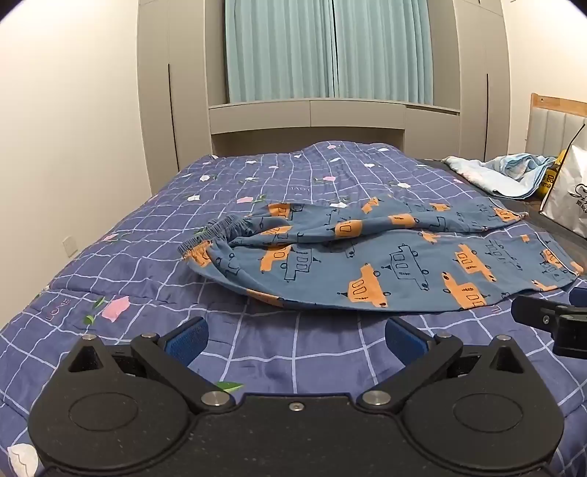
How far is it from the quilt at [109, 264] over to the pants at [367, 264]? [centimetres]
42.2 cm
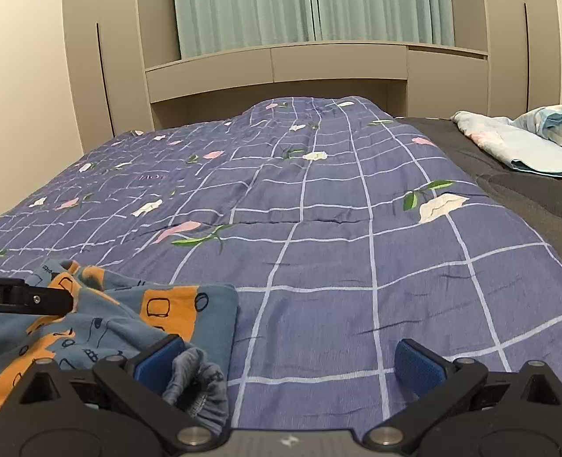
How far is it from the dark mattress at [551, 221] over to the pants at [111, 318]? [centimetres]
50.5 cm
